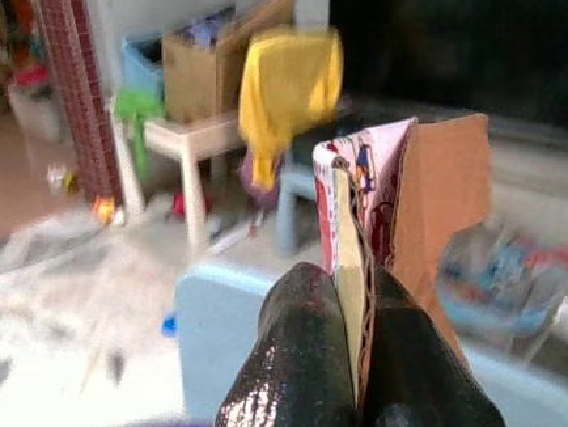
the spot at (543, 419) distance to camera: 37.2 centimeters.
the spot at (221, 423) distance to camera: 6.0 centimeters.
the spot at (215, 366) distance to camera: 52.6 centimeters.
the spot at (419, 315) distance to camera: 7.3 centimeters.
the spot at (566, 330) distance to camera: 93.7 centimeters.
the spot at (339, 371) distance to camera: 6.2 centimeters.
the spot at (403, 358) distance from viewpoint: 6.5 centimeters.
